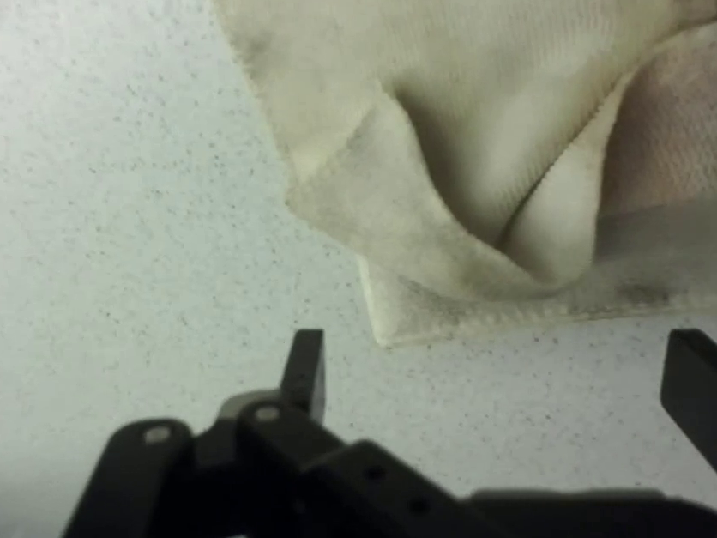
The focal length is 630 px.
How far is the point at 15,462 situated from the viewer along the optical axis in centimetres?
48.0

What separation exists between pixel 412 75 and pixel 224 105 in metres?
0.08

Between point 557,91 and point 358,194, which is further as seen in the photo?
point 358,194

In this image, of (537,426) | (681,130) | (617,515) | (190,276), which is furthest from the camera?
(190,276)

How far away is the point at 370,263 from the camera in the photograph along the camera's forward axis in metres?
0.22

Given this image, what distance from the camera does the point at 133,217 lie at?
28.2cm

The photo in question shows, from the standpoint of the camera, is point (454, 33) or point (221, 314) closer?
point (454, 33)

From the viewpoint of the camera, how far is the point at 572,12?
0.538 feet

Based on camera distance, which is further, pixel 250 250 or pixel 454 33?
pixel 250 250

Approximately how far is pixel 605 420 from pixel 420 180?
12.3 cm

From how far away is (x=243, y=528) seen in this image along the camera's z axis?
11.8 centimetres

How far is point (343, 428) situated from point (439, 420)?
0.05 m

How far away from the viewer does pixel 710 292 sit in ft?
0.63

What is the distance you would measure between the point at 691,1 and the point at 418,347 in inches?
5.97

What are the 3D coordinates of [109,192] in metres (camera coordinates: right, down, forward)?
(-0.110, -0.034, 0.279)

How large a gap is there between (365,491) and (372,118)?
13.1 centimetres

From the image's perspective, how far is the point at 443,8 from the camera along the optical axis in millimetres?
177

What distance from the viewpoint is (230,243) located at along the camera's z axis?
0.27 metres

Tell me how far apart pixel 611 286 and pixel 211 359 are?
196 mm

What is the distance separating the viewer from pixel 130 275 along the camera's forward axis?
30.5cm

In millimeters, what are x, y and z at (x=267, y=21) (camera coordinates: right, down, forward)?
(-29, -78, 199)

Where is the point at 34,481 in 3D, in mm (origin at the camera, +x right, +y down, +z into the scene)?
(-248, 163, 487)

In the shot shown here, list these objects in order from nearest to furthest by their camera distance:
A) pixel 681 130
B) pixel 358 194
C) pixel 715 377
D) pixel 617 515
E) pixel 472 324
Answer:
pixel 617 515, pixel 715 377, pixel 681 130, pixel 358 194, pixel 472 324
